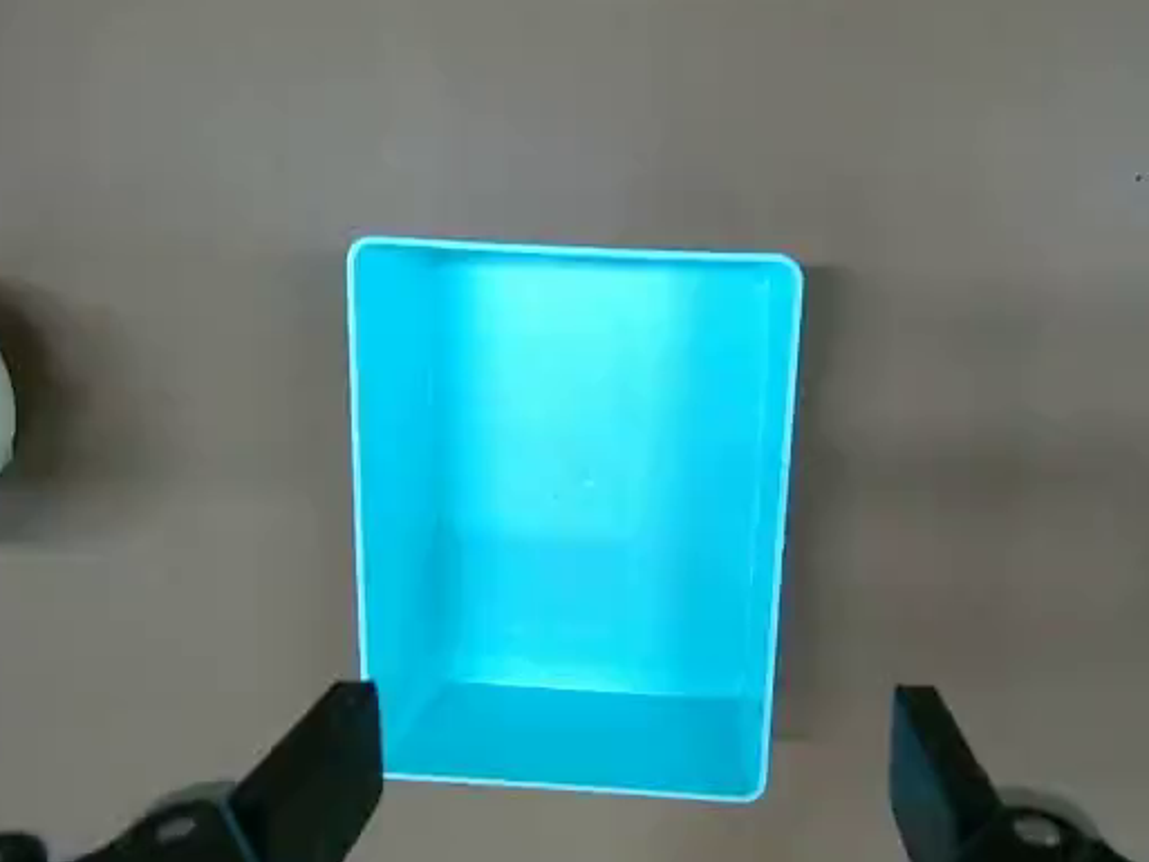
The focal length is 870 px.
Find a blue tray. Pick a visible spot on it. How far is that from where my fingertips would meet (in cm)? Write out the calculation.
Where the fingertips would meet: pixel (641, 699), depth: about 15.6 cm
Blue tray: pixel (567, 520), depth: about 58.9 cm
Ahead = object depth - fingertip depth = 58.9 - 15.6 = 43.3 cm
Right of the fingertips: about -7.2 cm
Down from the fingertips: about 1.9 cm
Total distance = sqrt(ahead^2 + right^2 + down^2) = sqrt(43.3^2 + (-7.2)^2 + 1.9^2) = 43.9 cm
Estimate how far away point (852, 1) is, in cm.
51.7
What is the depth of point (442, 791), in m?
0.635
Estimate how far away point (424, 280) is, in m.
0.545
